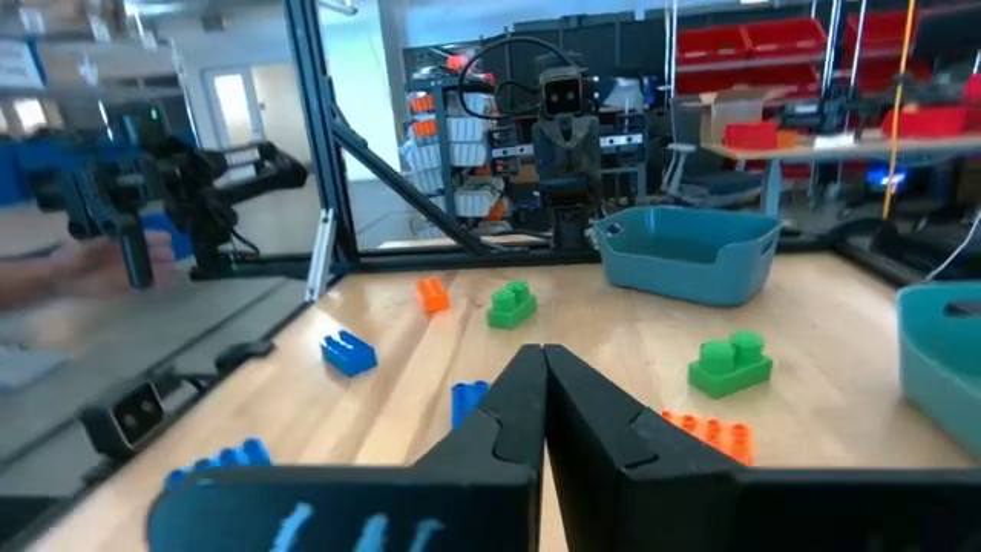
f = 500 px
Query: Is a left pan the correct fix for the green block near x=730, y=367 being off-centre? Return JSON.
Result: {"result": "no"}
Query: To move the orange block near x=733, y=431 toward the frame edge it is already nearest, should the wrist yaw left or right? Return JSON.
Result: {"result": "left"}
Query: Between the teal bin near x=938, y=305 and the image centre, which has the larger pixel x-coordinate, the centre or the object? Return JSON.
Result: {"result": "the object"}
